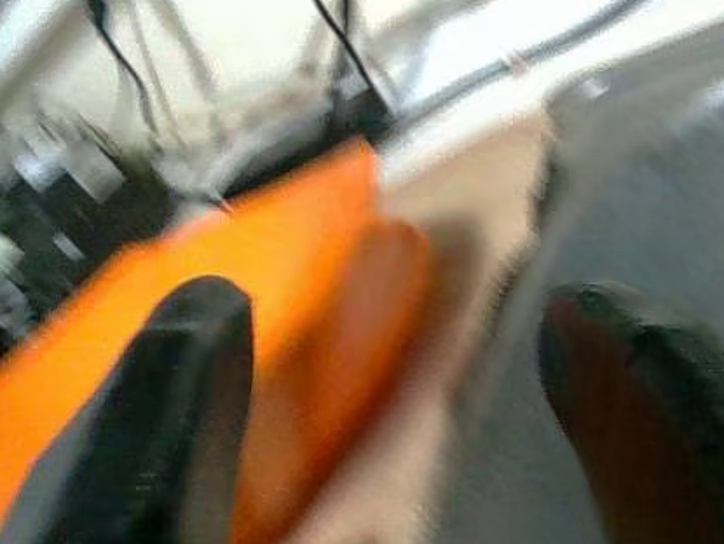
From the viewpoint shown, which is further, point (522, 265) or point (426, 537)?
point (522, 265)

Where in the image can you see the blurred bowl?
(337, 375)

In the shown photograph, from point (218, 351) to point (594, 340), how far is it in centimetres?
4.5

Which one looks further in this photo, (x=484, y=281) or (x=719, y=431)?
(x=484, y=281)

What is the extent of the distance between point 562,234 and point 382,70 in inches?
9.41

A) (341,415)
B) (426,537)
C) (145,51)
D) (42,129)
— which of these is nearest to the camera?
(426,537)

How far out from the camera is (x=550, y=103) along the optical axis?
1.066ft

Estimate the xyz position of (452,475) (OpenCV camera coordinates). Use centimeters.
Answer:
(2.4, 5.5, 19.2)

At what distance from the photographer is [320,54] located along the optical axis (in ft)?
1.508

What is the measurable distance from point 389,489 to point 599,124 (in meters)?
0.179

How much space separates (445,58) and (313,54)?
0.093 m

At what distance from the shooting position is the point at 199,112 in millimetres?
575

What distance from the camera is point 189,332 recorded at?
3.12 inches

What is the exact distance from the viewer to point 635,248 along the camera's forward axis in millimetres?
268

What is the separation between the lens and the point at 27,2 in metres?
0.555

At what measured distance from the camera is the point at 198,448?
6.6 cm

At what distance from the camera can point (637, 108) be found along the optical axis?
0.280m

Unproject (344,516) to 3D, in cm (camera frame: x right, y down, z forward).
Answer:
(-0.5, 6.5, 18.9)
